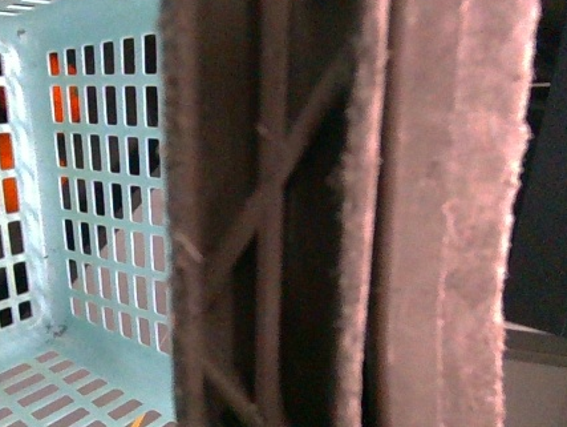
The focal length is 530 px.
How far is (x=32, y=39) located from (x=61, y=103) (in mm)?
38

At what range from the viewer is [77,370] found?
0.321m

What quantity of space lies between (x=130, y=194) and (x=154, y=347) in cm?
9.4

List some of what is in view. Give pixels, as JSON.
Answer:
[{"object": "brown handles", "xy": [352, 237]}]

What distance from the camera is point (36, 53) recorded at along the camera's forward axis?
30.7 cm

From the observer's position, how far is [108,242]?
1.055 ft

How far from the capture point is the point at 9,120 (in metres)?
0.314

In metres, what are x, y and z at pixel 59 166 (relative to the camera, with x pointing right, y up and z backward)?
(-0.140, 0.029, -0.322)

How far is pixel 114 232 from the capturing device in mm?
325

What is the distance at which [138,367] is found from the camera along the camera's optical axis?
31.7 centimetres

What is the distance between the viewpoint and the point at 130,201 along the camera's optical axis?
1.007 feet

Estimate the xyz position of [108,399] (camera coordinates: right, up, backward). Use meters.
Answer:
(-0.102, -0.108, -0.297)

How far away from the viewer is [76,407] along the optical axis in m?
0.285

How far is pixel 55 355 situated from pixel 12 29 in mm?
202
